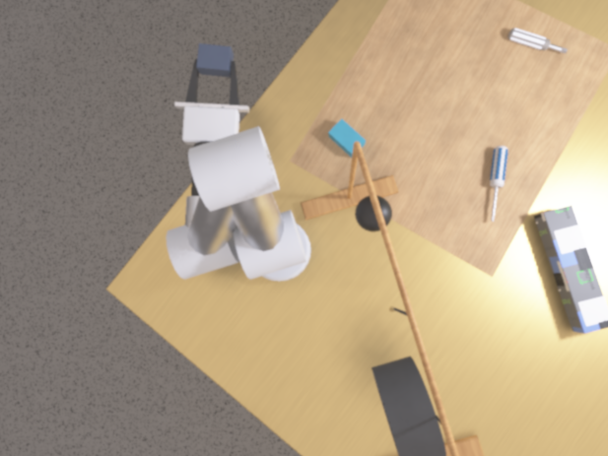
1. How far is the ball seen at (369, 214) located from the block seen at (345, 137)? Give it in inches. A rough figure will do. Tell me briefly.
About 12 inches.
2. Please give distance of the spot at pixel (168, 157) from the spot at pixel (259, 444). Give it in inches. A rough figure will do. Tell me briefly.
About 40 inches.
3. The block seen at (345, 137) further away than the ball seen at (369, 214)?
yes
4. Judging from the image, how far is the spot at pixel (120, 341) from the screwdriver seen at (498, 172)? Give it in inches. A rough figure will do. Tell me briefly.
About 52 inches apart.
